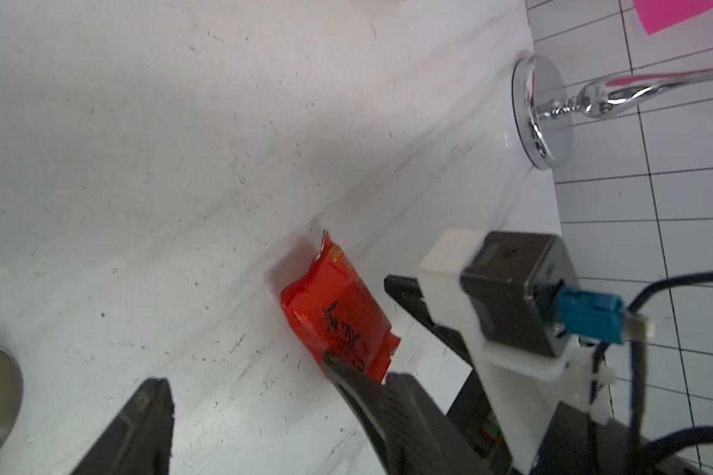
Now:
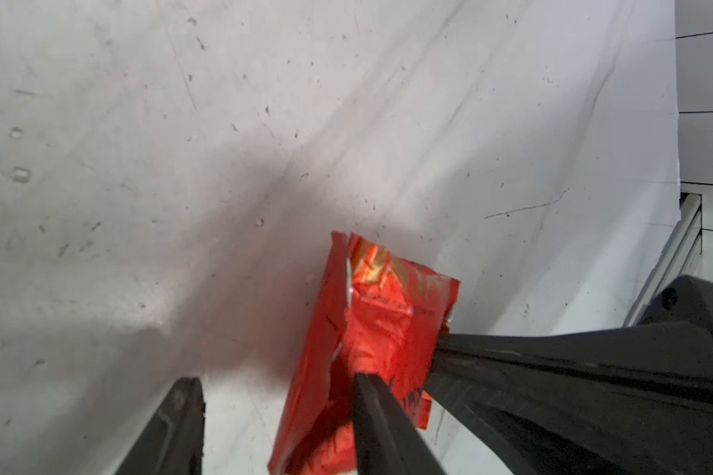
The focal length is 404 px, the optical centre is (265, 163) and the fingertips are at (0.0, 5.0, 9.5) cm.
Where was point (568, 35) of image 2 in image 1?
[470, 194]
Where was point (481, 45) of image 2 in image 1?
[416, 186]
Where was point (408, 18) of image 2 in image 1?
[376, 164]
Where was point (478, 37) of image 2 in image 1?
[414, 182]
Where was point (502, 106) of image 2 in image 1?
[428, 219]
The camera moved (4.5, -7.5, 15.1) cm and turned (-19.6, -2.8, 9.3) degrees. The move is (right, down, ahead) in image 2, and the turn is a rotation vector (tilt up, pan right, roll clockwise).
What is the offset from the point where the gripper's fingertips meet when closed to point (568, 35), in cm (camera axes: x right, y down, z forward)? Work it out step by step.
Match in image 1: (470, 194)
Lens distortion: small
With the camera's turn undone = (470, 194) rotated by (19.6, 2.8, -9.3) degrees = (497, 14)
Disparity in x = 497 − 568 = -71 px
Pixels from centre = 497 − 265 = 232 px
Depth = (focal length × move right − pixels from centre × move ahead) / disparity = (404 × 4.5 − 232 × 15.1) / (-71) = (1818 − 3503.2) / (-71) = -1685.2 / (-71) = 23.7 cm
Right of the camera ≈ 17.7 cm
Down from the camera ≈ -7.1 cm
From the fingertips = (right, down, depth) − fingertips = (17.7, -7.1, 23.7) − (0.0, 5.0, 9.5) = (17.7, -12.1, 14.2) cm
Between the fingers? no
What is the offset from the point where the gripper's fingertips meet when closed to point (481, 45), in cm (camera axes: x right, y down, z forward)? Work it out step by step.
Match in image 1: (416, 186)
Lens distortion: small
With the camera's turn undone = (416, 186) rotated by (19.6, 2.8, -9.3) degrees = (438, 15)
Disparity in x = 438 − 481 = -43 px
Pixels from centre = 438 − 265 = 173 px
Depth = (focal length × move right − pixels from centre × move ahead) / disparity = (404 × 4.5 − 173 × 15.1) / (-43) = (1818 − 2612.3) / (-43) = -794.3 / (-43) = 18.5 cm
Right of the camera ≈ 9.9 cm
Down from the camera ≈ -5.1 cm
From the fingertips = (right, down, depth) − fingertips = (9.9, -5.1, 18.5) − (0.0, 5.0, 9.5) = (9.9, -10.1, 9.0) cm
Between the fingers? no
